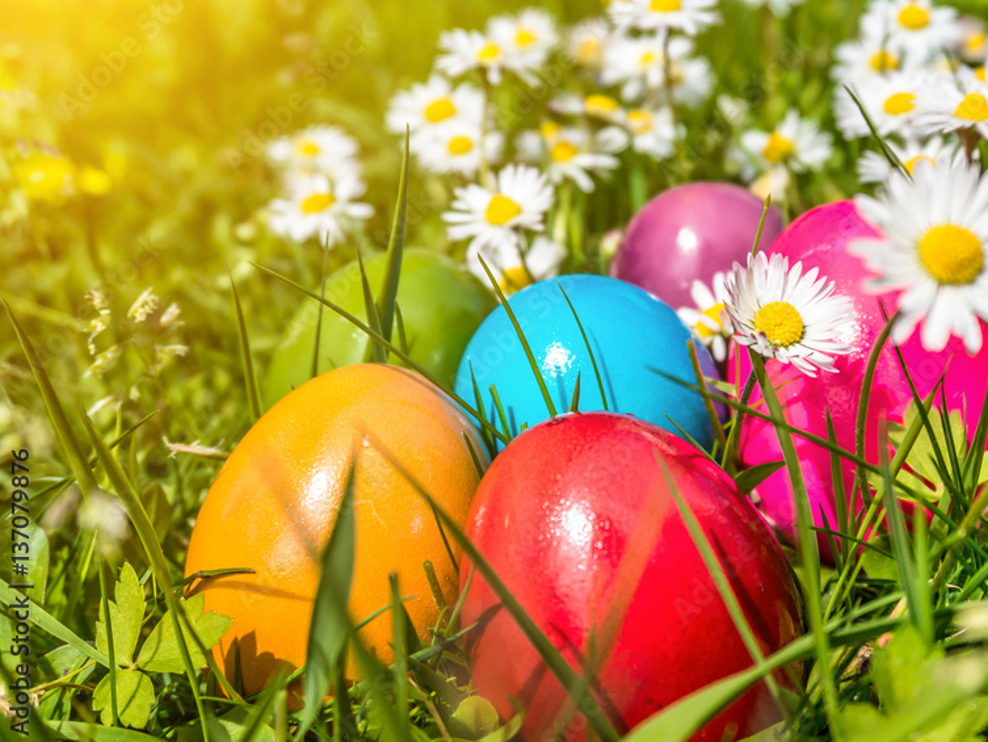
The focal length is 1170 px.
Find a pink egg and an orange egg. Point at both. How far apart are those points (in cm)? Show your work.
Pink egg: pixel (846, 382), depth ~ 19.6 cm
Orange egg: pixel (307, 503), depth ~ 18.0 cm
Offset in the image plane ~ 8.7 cm
Depth offset = 19.6 - 18.0 = 1.6 cm
Distance = sqrt(offset in the image plane**2 + depth offset**2) = sqrt(8.7**2 + 1.6**2) = 8.8 cm
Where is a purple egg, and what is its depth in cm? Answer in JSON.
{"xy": [692, 238], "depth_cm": 24.5}
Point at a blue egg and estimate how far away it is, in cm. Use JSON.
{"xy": [568, 363], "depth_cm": 20.8}
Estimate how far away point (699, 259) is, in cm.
24.5
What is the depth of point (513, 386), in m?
0.210
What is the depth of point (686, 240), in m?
0.246
